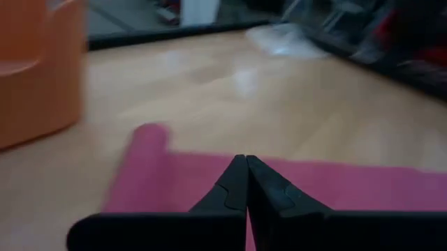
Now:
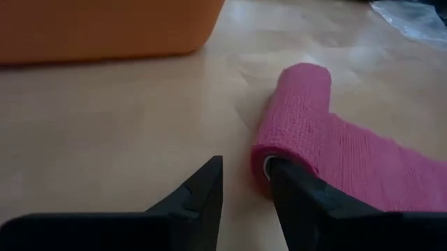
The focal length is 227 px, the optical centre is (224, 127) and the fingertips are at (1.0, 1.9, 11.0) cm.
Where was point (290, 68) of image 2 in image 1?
[138, 129]
